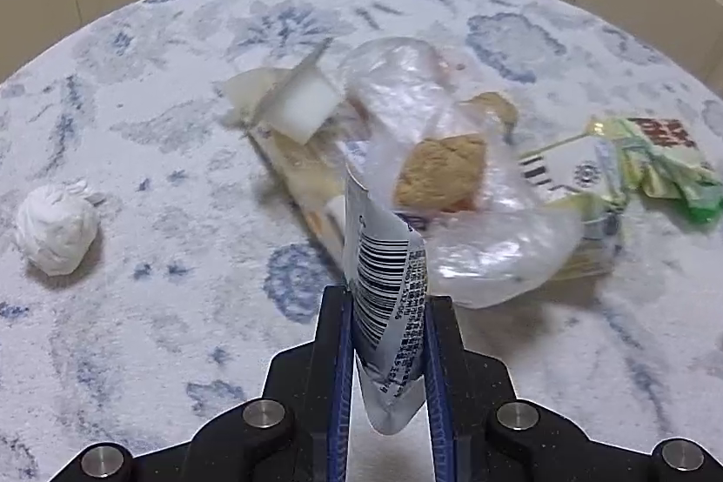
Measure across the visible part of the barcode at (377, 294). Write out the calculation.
Physical span ≈ 2.2 cm
Edge pixels: (372, 347), (384, 240)
Apparent span = sqrt((384 - 372)^2 + (347 - 240)^2) = 108 px
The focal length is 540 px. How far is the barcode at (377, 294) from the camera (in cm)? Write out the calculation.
Distance from the camera = focal length * physical span / apparent span = 540 * 2.2 / 108 = 11.0 cm
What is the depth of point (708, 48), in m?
0.707
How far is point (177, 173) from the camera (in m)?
0.251
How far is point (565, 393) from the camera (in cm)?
20.9
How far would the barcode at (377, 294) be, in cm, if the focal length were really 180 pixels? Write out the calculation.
Distance from the camera = focal length * physical span / apparent span = 180 * 2.2 / 108 = 3.7 cm
